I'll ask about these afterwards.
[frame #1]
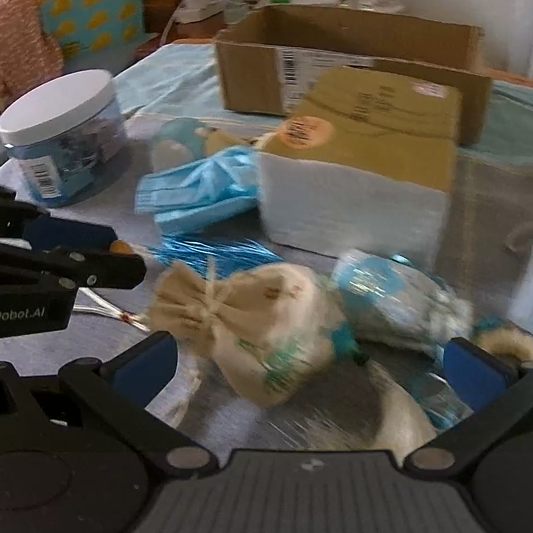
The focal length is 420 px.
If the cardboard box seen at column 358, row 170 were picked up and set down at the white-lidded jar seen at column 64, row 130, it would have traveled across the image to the left.
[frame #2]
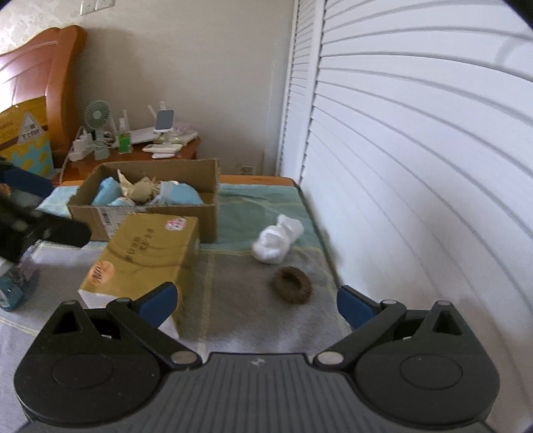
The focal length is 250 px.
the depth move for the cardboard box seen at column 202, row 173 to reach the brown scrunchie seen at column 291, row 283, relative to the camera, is closer
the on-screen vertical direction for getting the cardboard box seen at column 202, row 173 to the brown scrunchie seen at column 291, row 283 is down
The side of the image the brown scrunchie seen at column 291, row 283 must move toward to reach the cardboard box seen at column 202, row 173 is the left.
